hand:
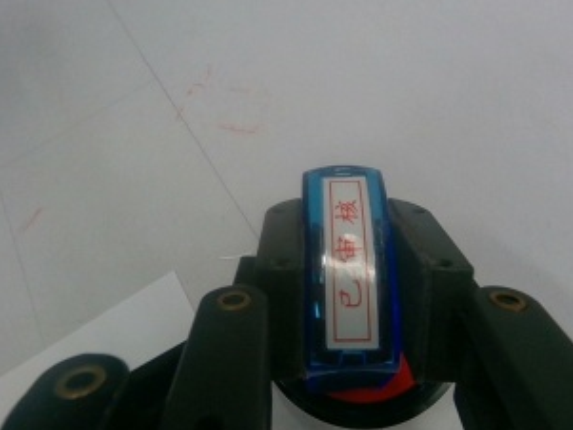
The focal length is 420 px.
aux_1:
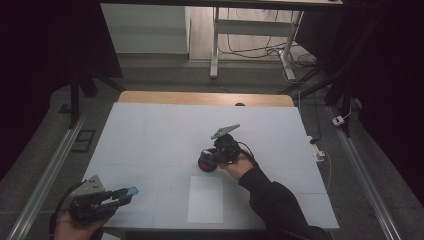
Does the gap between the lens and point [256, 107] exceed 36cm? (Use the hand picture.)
No.
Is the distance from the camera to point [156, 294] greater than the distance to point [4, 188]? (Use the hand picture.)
No.
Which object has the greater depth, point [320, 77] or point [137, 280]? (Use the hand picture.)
Point [320, 77].
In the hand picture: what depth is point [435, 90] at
18.0cm.
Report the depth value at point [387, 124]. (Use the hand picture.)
17.7cm.
